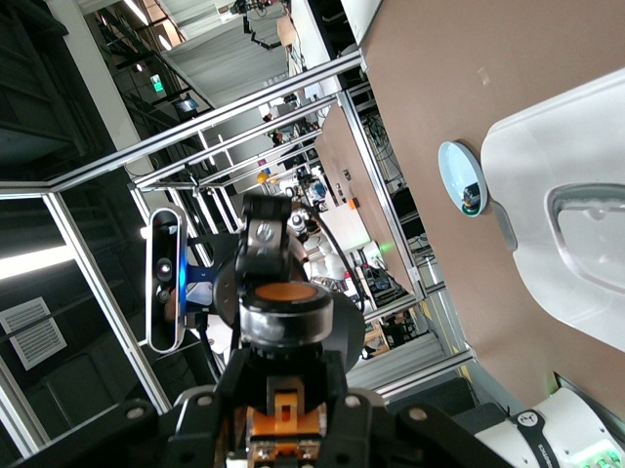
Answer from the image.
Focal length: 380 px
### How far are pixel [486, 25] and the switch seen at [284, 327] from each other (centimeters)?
About 63.4 cm.

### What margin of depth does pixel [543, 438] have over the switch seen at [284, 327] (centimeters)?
About 59.1 cm.

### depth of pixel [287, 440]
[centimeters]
About 13.4 cm.

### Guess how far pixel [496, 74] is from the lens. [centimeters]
About 60.5 cm.

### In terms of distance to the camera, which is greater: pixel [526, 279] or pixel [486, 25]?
Pixel [486, 25].

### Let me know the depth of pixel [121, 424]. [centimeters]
About 10.4 cm.

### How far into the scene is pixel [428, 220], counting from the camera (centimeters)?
About 130.2 cm.

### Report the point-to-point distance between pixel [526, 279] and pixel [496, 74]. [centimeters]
About 35.0 cm.

